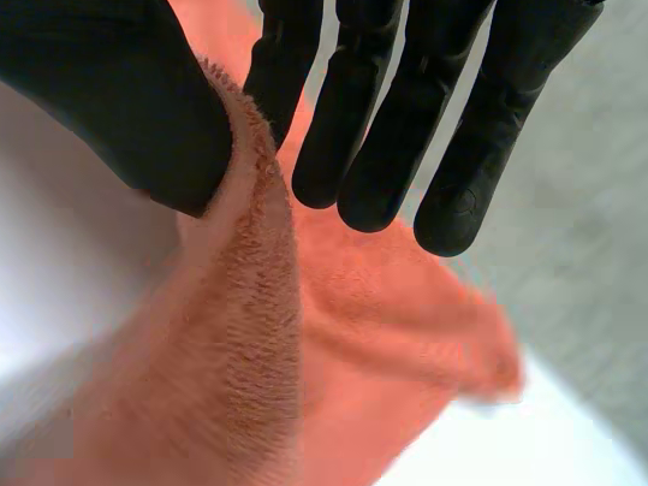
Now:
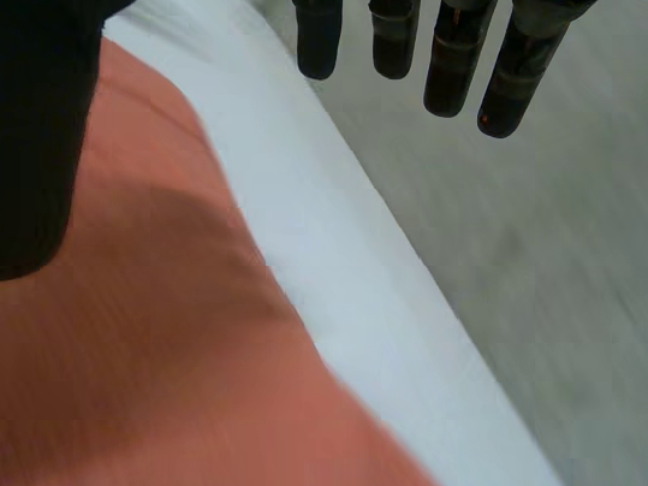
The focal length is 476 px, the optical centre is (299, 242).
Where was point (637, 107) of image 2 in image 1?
out of view
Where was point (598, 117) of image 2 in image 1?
out of view
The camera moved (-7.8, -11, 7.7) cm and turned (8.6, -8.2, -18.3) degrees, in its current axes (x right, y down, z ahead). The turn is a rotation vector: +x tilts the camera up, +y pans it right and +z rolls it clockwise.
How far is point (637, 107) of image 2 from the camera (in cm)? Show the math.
Match in image 1: out of view, so can't triangulate
Depth by eye ≈ 53.3 cm
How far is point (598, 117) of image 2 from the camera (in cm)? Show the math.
Match in image 1: out of view, so can't triangulate
Depth by eye ≈ 55.4 cm
